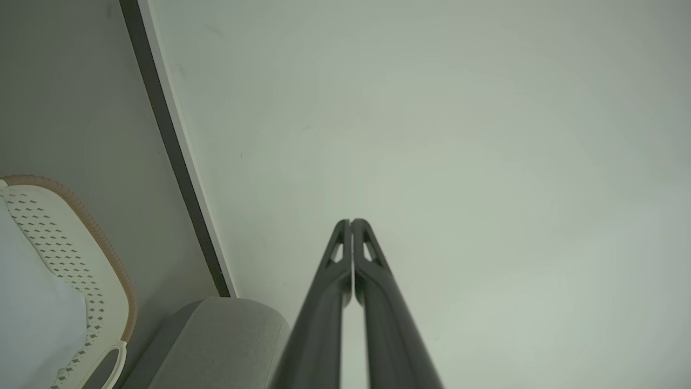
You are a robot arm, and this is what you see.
Does the camera see pixel (243, 286) from a shorter distance than pixel (178, 209)? Yes or no?
Answer: no
what is distance between pixel (178, 209) and pixel (243, 286)
In cm, please. Leave out the unit.
Answer: 36.3
160 centimeters: is pixel (259, 183) farther than that from the camera? Yes or no?
Answer: no
Length of the straight line joining pixel (115, 169) and pixel (259, 183) in cm? Leave out the unit.
Answer: 31.1
How far away does pixel (86, 92) sit from the point where this was shot in cm? Leave out the unit.
Answer: 46.4
